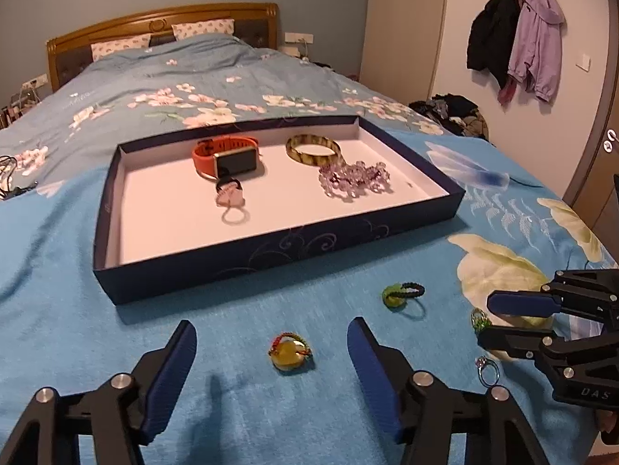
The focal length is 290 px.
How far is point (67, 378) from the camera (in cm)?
11.6
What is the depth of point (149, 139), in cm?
26.6
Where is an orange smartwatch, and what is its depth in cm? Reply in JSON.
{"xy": [221, 157], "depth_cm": 23.9}
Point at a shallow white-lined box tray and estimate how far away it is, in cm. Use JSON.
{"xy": [164, 237], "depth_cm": 20.0}
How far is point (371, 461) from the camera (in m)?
0.099
